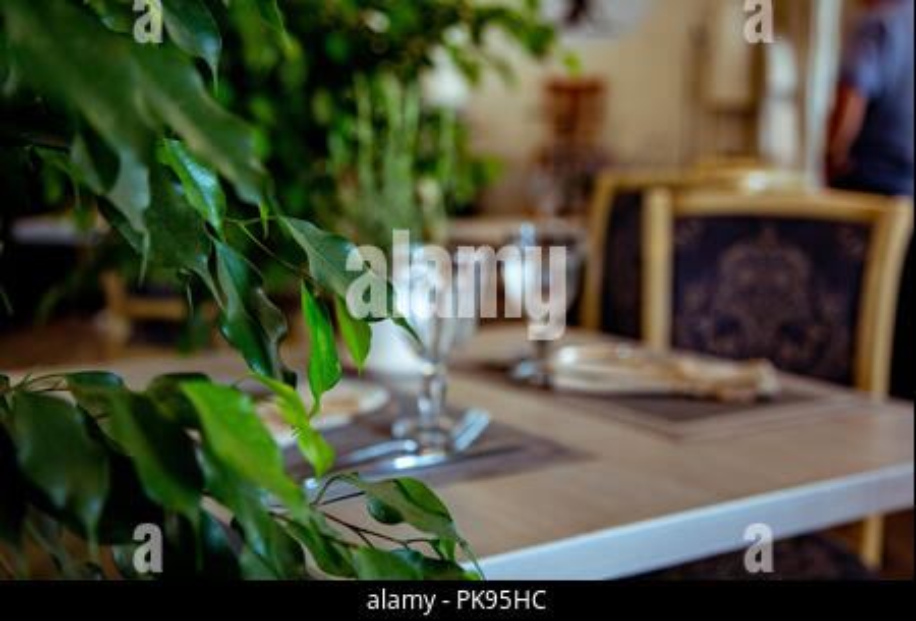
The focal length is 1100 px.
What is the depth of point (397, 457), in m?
0.979
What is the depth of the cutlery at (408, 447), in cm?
96.7
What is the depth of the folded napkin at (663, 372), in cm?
123.9
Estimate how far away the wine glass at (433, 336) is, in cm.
104.2
